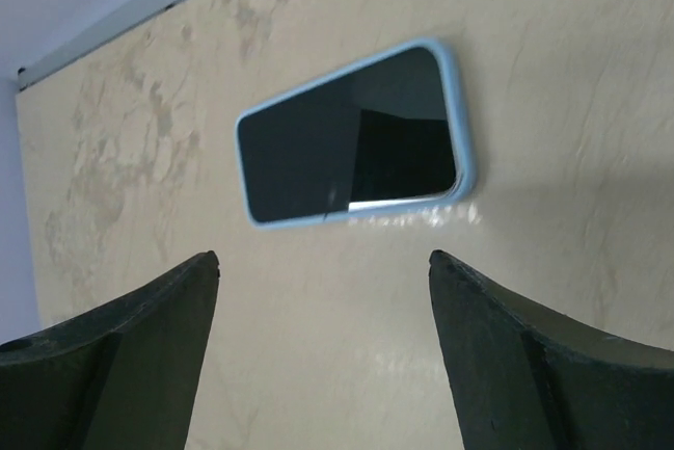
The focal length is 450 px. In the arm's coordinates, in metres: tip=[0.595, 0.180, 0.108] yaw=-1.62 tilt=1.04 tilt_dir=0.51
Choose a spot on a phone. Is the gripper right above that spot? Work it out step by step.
Phone: at (353, 146)
Where the gripper would land: (447, 262)
Error right in the image ≈ -0.044 m
Error up in the image ≈ 0.058 m
Image right, in the arm's axes = (cos(yaw), sin(yaw)) = (cos(-1.62), sin(-1.62)) = (-0.049, -0.999)
Image up, in the arm's axes = (-sin(yaw), cos(yaw)) = (0.999, -0.049)
Move = error right × image right + error up × image up = -0.044 × (-0.049, -0.999) + 0.058 × (0.999, -0.049) = (0.060, 0.041) m
New position = tip + move = (0.595, 0.180) + (0.060, 0.041) = (0.655, 0.221) m
Distance to move = √(0.060² + 0.041²) = 0.073 m
Lined up (within 0.02 m)? 0.073 ≥ 0.02, so no
